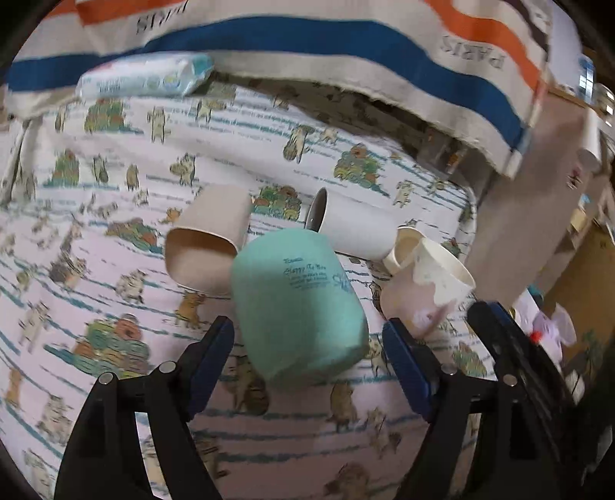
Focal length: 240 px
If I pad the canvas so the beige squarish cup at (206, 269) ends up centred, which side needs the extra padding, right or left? Left.
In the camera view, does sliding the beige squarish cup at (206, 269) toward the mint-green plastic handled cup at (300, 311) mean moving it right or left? Right.
